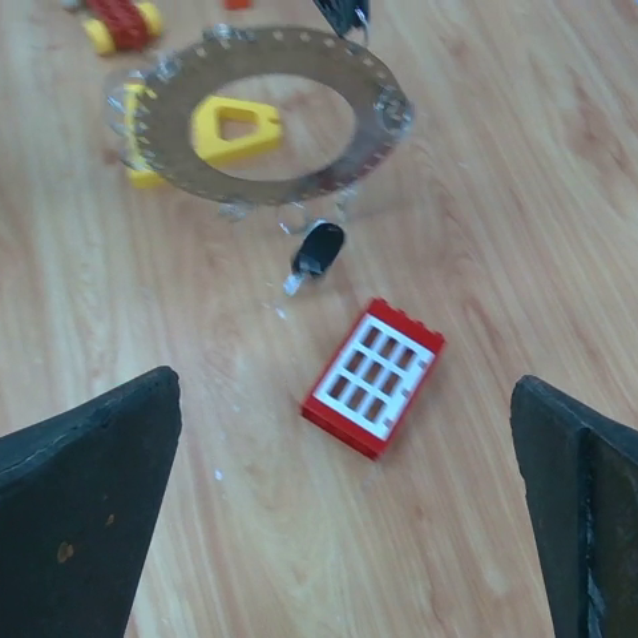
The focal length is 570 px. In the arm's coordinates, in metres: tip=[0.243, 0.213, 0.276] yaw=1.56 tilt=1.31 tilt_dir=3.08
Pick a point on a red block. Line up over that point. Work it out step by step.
Red block: at (359, 399)
Going straight down, the gripper lands at: (292, 500)
Error right in the image ≈ 0.040 m
Error up in the image ≈ 0.063 m
Image right, in the arm's axes = (cos(yaw), sin(yaw)) = (cos(1.56), sin(1.56)) = (0.011, 1.000)
Image up, in the arm's axes = (-sin(yaw), cos(yaw)) = (-1.000, 0.011)
Move = error right × image right + error up × image up = 0.040 × (0.011, 1.000) + 0.063 × (-1.000, 0.011) = (-0.063, 0.041) m
Target = tip + move = (0.243, 0.213) + (-0.063, 0.041) = (0.180, 0.254) m
Length of the move = √((-0.063)² + 0.041²) = 0.075 m
Lined up before moving (within 0.02 m)? 0.075 ≥ 0.02, so no
